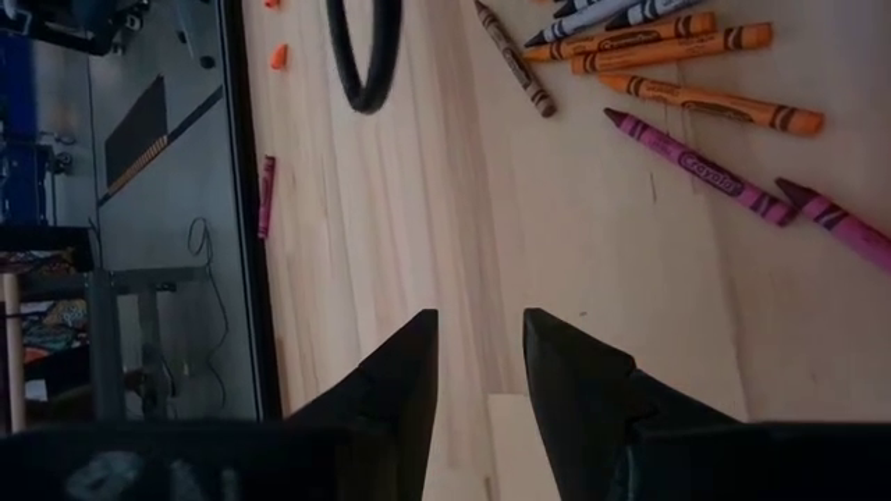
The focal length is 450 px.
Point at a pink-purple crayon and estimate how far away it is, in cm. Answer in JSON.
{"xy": [716, 176], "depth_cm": 18.7}
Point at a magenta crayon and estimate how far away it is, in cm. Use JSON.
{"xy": [267, 178], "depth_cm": 43.4}
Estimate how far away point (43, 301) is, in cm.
233.6
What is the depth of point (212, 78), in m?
2.458
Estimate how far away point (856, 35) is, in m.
0.163
